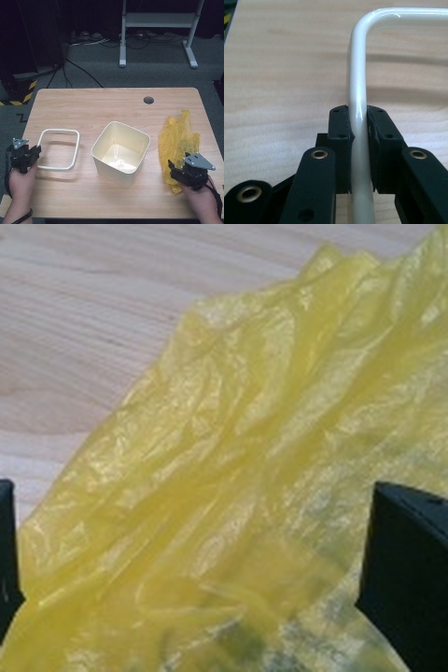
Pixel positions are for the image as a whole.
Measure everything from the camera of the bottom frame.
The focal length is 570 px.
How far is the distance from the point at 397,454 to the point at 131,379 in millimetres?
105

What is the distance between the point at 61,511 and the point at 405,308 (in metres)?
0.130

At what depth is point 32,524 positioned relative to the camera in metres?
0.144

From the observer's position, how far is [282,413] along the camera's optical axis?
0.594ft

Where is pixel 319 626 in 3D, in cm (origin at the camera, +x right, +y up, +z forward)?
(2.6, -4.9, 15.9)

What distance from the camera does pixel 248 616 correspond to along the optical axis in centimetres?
15.3

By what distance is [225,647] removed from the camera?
0.475 feet

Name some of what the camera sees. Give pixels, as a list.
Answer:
- yellow film (319, 428)

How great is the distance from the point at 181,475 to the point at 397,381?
0.255ft

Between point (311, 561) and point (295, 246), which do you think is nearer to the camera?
point (311, 561)

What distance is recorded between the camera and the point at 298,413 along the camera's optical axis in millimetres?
177

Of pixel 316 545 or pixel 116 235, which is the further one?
pixel 116 235

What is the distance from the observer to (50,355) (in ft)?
0.744

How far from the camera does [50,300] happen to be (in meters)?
0.253

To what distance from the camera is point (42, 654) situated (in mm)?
123

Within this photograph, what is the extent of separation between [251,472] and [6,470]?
3.21 inches

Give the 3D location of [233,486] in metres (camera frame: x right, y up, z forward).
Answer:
(0.002, -0.011, 0.166)

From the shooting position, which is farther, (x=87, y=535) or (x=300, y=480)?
(x=300, y=480)
